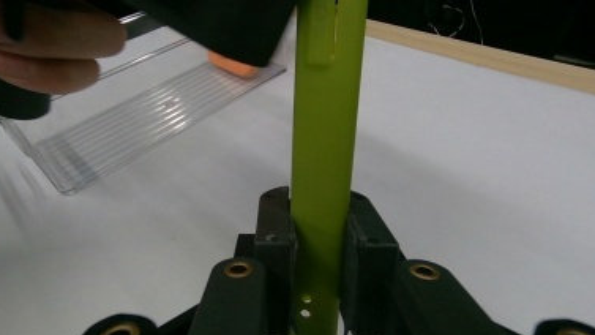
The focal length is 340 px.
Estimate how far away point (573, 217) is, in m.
0.207
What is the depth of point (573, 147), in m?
0.248
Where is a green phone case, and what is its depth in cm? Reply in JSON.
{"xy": [324, 158], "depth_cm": 8.2}
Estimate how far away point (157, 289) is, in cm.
20.1
